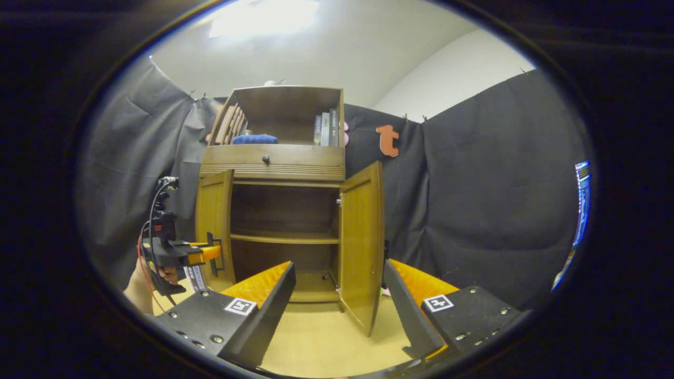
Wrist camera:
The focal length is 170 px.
Q1. Which has more distance from the camera: the spot at (x=289, y=79) or the spot at (x=287, y=163)? Format: JSON
A1. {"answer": "spot at (x=289, y=79)"}

Q2. I need to know: is the spot at (x=378, y=216) nearer the camera than the spot at (x=321, y=271) is? Format: JSON
A2. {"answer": true}

Q3. Please identify which of the spot at (x=407, y=283) and the spot at (x=444, y=109) is nearest the camera. Format: JSON
A3. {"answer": "spot at (x=407, y=283)"}

Q4. Please determine how far apart the spot at (x=321, y=271) and the spot at (x=444, y=109) are. Use inches. Format: JSON
A4. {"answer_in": 67.0}

Q5. How far away does the spot at (x=321, y=105) sit from the point where this was shot? Use inches. Format: JSON
A5. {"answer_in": 31.6}

